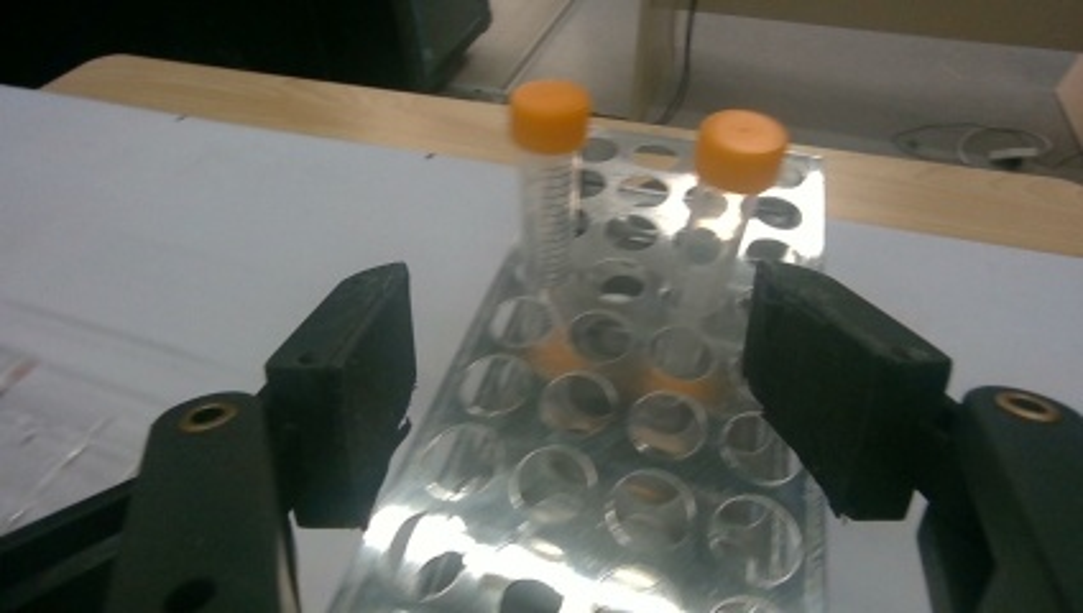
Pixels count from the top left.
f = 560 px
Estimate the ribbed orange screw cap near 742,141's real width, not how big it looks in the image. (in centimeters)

Roughly 1.9 centimeters.

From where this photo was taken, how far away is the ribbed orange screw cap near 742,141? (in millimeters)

Maybe 127 millimeters.

